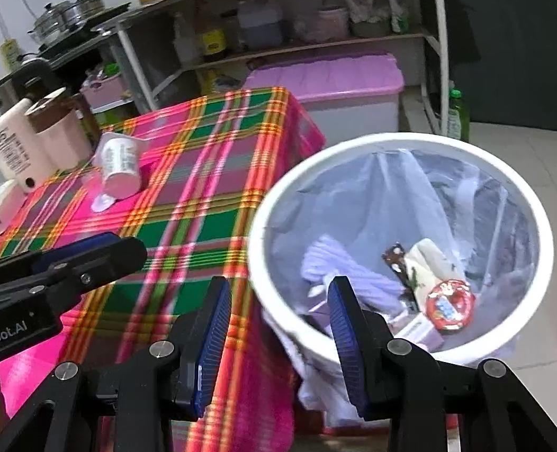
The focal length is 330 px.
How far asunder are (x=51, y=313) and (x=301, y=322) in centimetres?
14.1

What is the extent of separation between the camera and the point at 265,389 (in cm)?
22.2

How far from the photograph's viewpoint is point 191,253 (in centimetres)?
27.5

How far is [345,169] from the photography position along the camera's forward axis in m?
0.321

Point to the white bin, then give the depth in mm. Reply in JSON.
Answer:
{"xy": [539, 220], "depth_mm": 190}

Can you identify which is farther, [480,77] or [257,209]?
[480,77]

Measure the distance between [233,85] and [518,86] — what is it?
1.195 metres

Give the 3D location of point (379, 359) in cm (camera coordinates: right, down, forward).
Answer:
(2.7, 3.6, 7.8)

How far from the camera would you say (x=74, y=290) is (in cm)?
12.1

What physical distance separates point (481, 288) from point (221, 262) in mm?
265

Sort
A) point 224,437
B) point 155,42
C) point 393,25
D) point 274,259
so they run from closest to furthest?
point 224,437 → point 274,259 → point 393,25 → point 155,42

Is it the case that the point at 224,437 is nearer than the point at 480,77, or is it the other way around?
the point at 224,437

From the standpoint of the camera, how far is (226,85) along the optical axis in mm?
1279

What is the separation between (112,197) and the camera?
37.5cm

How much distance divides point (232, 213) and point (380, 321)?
21.7 cm

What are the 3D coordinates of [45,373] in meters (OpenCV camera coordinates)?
(-0.201, 0.132, 0.209)

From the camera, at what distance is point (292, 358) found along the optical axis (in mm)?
235

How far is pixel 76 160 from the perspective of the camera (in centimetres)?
48.1
